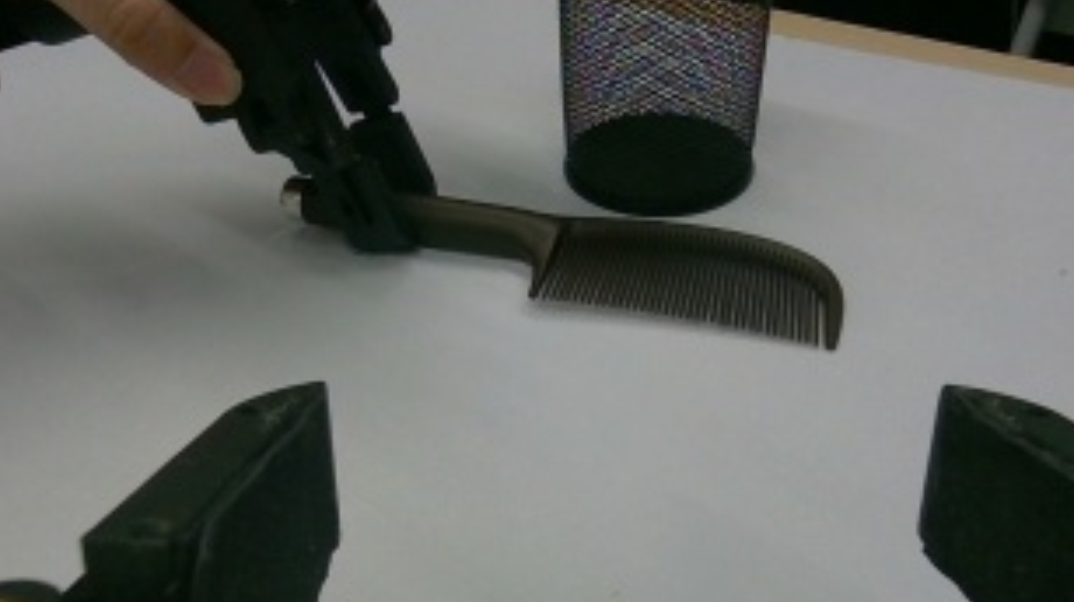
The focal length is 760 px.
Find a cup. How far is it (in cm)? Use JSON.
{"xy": [662, 19], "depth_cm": 25.6}
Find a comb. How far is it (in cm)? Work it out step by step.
Position in the image: (701, 274)
Edges: (413, 227), (841, 299)
Apparent size = sqrt((841 - 413)^2 + (299 - 227)^2) = 434 px
Actual size ≈ 16.0 cm
Distance from the camera = focal length * actual size / apparent size = 760 * 16.0 / 434 = 28.0 cm
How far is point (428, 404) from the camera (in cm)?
23.9
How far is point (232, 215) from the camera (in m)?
0.326
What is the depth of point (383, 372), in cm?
25.1
